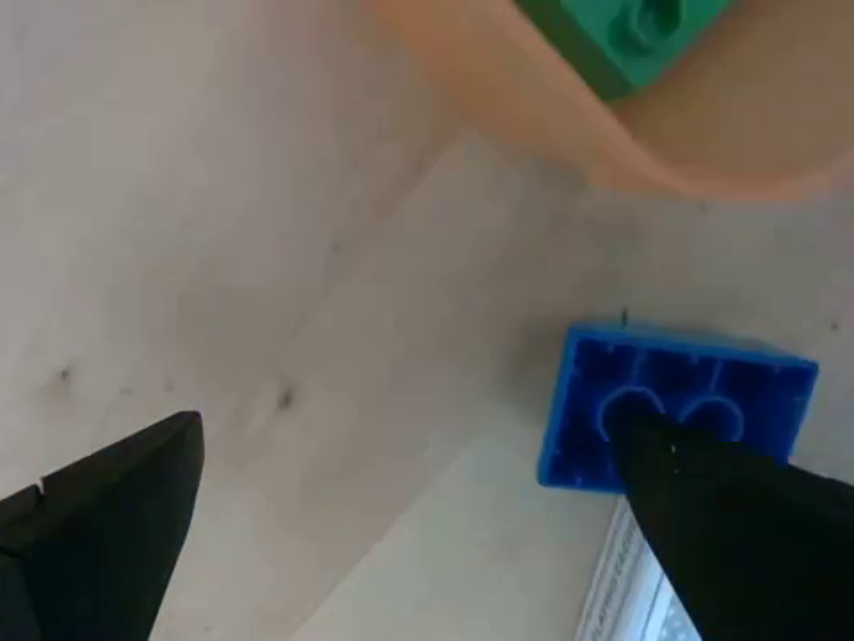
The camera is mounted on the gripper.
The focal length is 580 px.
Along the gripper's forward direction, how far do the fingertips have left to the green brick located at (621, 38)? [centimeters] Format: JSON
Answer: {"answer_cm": 1.0}
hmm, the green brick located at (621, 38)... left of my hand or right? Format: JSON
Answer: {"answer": "right"}
